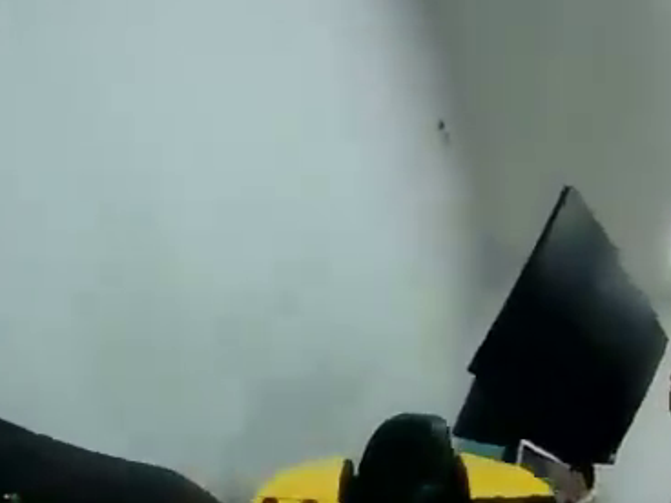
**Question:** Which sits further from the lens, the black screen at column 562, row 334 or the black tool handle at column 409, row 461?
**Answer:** the black screen

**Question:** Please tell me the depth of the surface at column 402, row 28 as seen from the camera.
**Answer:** 122.7 centimeters

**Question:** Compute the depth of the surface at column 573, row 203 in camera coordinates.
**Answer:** 57.0 centimeters

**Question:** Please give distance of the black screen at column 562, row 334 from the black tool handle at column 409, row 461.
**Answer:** 61.2 centimeters

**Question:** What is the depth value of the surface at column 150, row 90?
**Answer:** 55.9 centimeters

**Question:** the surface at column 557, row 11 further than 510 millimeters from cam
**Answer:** yep

